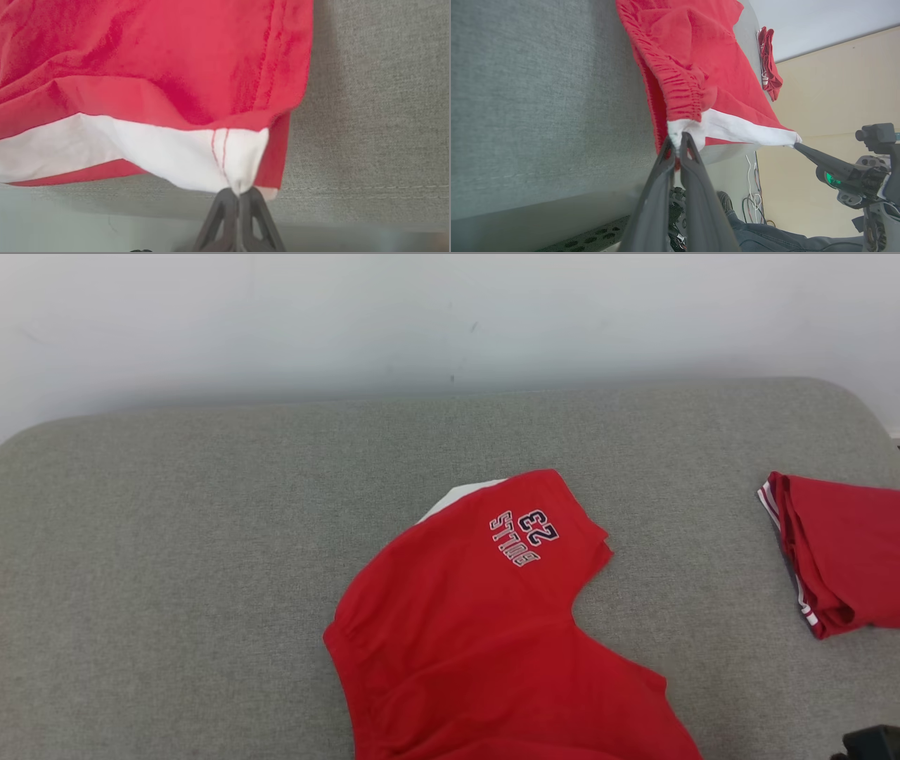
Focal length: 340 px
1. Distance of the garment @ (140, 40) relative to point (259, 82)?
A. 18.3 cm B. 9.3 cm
B
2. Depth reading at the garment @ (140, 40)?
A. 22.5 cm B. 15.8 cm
A
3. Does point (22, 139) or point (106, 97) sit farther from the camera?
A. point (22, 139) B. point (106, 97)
A
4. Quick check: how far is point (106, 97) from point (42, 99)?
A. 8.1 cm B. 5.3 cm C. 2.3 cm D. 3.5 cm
B
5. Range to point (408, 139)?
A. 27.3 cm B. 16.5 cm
B
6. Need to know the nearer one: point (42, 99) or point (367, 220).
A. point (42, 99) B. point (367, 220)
B
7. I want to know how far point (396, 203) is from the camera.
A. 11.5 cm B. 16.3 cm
B
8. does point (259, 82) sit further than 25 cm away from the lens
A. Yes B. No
B
